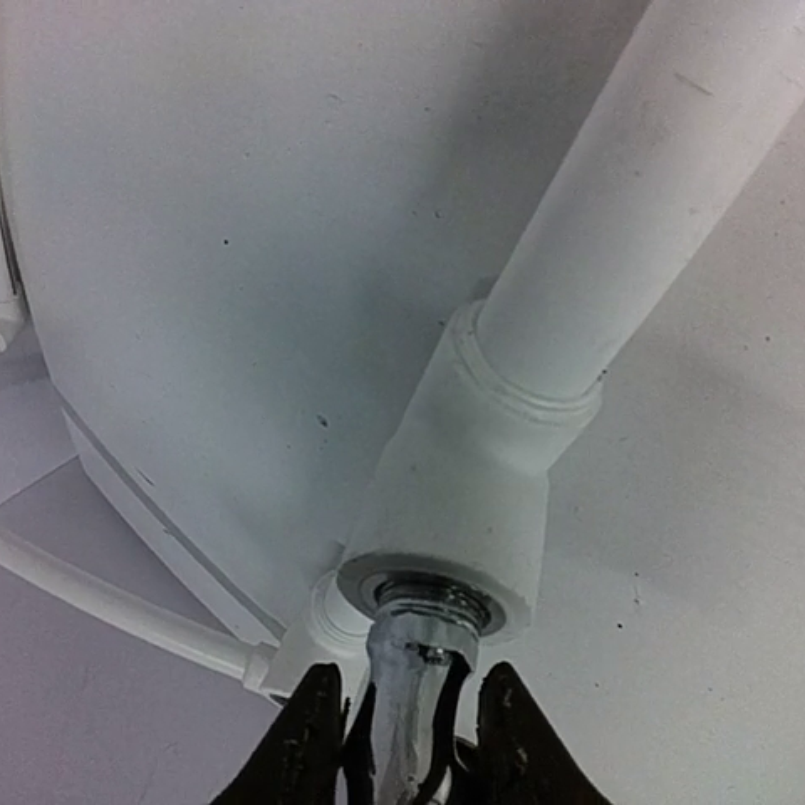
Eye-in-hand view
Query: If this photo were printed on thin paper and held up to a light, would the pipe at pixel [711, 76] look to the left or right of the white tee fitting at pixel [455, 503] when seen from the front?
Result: right
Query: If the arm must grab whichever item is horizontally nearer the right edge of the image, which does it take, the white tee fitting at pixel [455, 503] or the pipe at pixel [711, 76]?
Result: the pipe
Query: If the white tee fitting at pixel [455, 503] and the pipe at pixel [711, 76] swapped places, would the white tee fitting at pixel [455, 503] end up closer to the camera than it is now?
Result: yes
